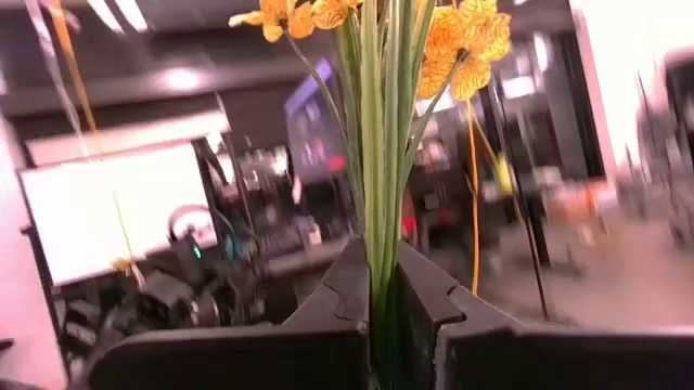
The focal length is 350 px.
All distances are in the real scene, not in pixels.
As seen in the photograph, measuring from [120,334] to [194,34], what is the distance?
10.892 feet

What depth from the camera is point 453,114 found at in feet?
10.634

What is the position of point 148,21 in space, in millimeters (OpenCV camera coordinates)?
(-1672, -1408, 2837)

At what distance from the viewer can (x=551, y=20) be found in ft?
11.110

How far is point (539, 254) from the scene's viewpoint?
10.432 feet

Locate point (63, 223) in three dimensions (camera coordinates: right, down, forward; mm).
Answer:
(-2075, 212, 2492)

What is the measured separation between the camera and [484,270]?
3321 mm

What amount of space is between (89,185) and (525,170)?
11.877ft

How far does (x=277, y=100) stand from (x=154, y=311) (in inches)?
122.25

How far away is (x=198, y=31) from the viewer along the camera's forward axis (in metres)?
3.086

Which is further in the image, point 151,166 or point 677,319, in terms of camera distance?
point 151,166

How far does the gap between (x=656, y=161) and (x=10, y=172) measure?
508.0 cm

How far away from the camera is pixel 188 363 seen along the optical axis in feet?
0.116

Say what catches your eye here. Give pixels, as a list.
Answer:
- orange blossoms (468, 44)

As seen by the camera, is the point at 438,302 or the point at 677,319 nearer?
the point at 438,302

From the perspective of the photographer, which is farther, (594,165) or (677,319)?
(594,165)

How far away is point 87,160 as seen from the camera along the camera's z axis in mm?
2592

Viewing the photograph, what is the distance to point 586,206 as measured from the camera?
11.192ft
